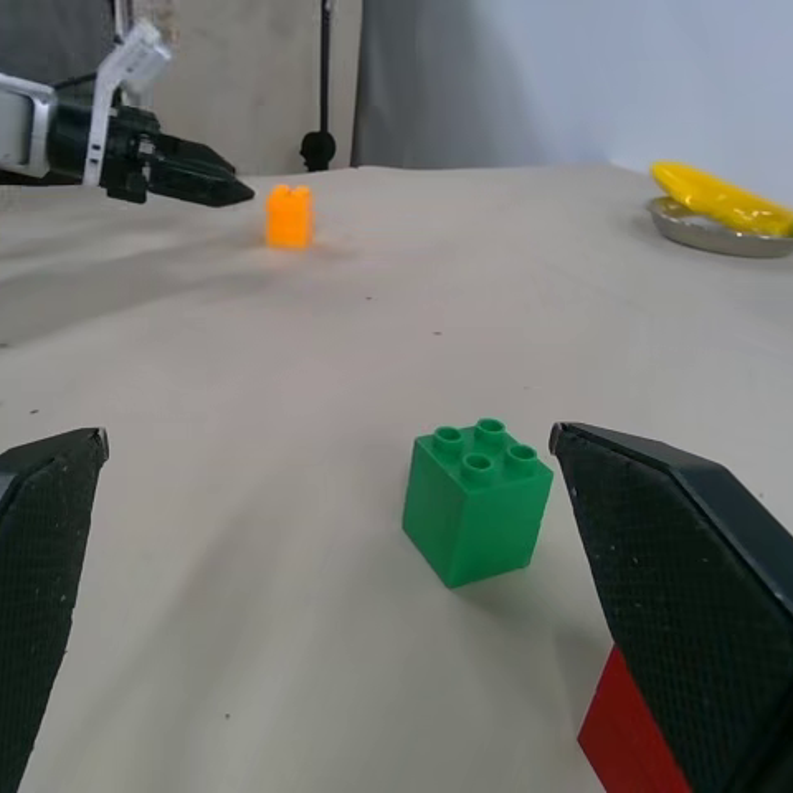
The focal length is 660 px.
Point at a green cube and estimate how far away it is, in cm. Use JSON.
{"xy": [479, 486], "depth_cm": 19.6}
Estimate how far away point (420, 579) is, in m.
0.211
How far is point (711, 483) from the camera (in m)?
0.074
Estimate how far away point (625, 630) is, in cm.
8.3
